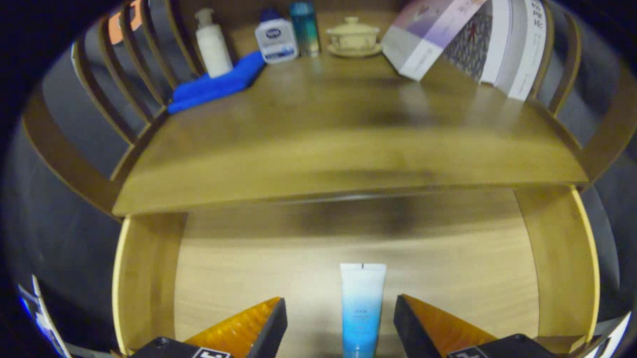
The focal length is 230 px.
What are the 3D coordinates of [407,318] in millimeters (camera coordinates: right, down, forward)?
(51, 92, 102)

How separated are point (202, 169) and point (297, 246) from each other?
13.0cm

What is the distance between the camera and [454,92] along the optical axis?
21.8 cm

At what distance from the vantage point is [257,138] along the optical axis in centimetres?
20.0

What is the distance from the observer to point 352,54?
0.295 meters

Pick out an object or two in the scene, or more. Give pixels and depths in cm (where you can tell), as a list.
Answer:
- teal can (305, 27)
- white pump bottle (213, 44)
- wooden drawer (563, 258)
- folded blue cloth (216, 85): 27.7 cm
- lidded ceramic bowl (353, 36)
- small white jar (277, 39)

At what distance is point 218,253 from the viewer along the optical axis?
236 millimetres

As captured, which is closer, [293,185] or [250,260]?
[293,185]

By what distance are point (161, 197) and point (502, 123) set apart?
13.77 inches

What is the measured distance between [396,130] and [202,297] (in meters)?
0.284

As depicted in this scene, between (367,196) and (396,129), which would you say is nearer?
(367,196)

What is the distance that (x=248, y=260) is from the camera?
22.5 centimetres

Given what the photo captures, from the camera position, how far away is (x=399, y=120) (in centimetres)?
18.8

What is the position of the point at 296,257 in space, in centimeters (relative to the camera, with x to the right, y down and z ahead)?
(-2.3, 9.0, 21.9)

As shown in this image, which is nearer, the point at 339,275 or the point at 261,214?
the point at 339,275

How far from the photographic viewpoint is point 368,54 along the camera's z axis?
0.970 ft

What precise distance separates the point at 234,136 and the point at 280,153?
6.6 centimetres

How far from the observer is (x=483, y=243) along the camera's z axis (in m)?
0.190
